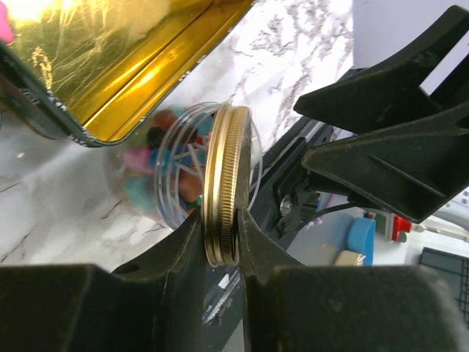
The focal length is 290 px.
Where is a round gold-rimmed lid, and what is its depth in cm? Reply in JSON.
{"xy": [229, 155], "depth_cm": 12.1}
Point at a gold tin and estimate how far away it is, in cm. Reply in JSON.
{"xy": [110, 58], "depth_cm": 16.3}
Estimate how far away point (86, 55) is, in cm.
15.3
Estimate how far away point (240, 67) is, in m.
0.269
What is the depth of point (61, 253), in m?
0.163
